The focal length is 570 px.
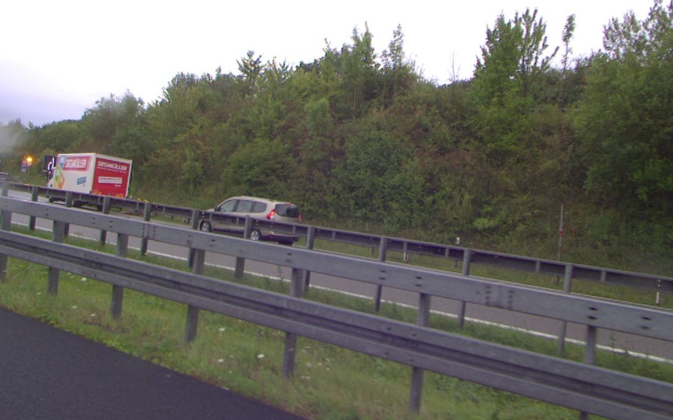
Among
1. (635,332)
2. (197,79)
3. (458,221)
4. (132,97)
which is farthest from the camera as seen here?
(197,79)

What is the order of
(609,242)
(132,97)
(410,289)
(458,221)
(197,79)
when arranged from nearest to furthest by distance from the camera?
(410,289) → (609,242) → (458,221) → (132,97) → (197,79)

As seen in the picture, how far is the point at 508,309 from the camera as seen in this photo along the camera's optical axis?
4282mm

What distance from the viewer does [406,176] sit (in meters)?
29.9

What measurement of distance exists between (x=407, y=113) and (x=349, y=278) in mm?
30415

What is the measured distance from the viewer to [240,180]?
3919cm

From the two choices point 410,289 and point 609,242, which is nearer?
point 410,289

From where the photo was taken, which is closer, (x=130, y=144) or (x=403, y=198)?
(x=403, y=198)

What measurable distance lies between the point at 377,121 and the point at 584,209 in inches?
467

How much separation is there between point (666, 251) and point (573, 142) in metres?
10.5

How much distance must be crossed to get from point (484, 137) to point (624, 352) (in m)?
26.0

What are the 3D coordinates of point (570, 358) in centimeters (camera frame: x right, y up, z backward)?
(287, -175, -692)

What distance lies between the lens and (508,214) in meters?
27.2

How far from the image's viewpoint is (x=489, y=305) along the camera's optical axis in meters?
4.35

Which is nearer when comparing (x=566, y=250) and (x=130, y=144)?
(x=566, y=250)

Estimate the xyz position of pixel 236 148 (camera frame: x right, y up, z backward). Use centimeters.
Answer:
(-762, 450, -4364)

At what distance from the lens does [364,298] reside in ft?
29.7

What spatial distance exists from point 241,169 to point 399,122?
11.7m

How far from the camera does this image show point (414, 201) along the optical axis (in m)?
29.8

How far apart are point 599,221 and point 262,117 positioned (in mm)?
23938

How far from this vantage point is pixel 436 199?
98.8 feet

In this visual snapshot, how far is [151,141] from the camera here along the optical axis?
169 ft

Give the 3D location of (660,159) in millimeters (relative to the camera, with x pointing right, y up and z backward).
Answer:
(13314, 2015, -23374)
